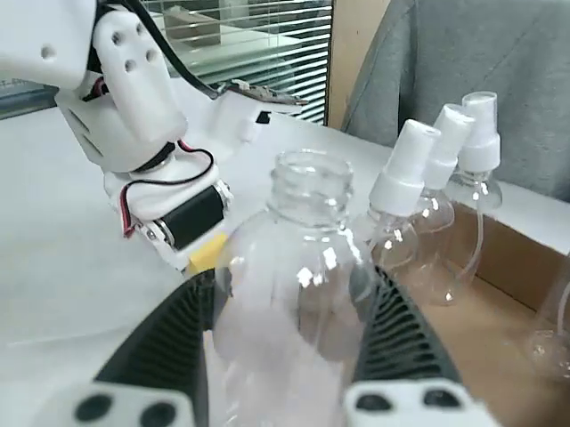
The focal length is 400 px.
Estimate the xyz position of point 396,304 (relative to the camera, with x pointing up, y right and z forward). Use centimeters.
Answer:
(-2.4, 2.7, 10.7)

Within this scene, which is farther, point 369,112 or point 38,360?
point 369,112

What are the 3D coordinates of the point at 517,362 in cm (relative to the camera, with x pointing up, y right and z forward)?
(-9.5, 14.3, 25.8)

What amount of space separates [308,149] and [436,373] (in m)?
0.456

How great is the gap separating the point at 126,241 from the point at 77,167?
164 millimetres

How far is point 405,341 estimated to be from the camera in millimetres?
93

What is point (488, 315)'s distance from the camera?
291 mm

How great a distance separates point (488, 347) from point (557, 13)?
293 millimetres

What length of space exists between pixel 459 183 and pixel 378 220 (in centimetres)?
8.5

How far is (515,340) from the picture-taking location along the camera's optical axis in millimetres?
273

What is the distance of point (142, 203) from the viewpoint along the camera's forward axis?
0.698 ft

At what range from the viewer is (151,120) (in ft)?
0.659

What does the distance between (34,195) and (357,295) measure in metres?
0.396

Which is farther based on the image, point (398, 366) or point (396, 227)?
point (396, 227)

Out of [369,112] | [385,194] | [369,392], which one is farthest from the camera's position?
[369,112]

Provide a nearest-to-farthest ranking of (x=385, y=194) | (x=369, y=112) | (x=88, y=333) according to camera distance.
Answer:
(x=385, y=194) < (x=88, y=333) < (x=369, y=112)

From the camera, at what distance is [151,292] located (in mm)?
295

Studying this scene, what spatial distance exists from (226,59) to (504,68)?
687 mm

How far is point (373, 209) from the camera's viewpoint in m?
0.199

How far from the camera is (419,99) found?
475mm

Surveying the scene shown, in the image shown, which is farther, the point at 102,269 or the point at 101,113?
the point at 102,269

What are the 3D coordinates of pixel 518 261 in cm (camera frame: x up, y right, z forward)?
(-3.5, 16.5, 29.6)

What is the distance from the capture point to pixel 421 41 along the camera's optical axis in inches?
17.43
